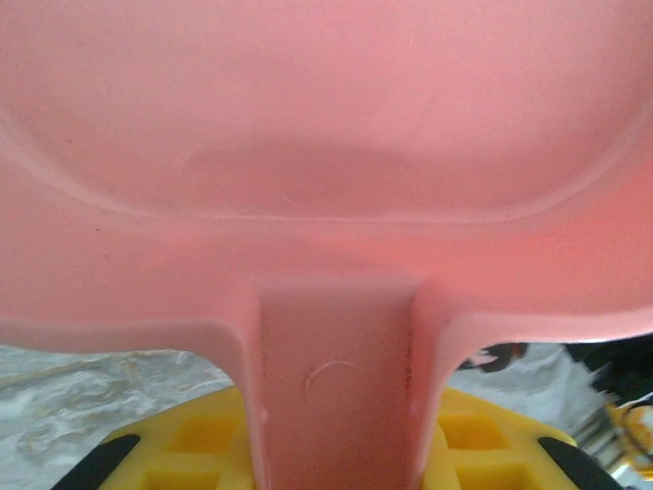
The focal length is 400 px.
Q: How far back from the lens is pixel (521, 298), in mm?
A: 51 mm
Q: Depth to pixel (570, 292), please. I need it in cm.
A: 5.3 cm
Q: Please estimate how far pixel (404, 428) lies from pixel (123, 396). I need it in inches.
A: 14.9 in
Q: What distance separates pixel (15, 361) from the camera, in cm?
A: 33.2 cm
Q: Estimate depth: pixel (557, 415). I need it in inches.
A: 23.8 in
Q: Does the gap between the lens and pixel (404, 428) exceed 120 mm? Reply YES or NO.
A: NO
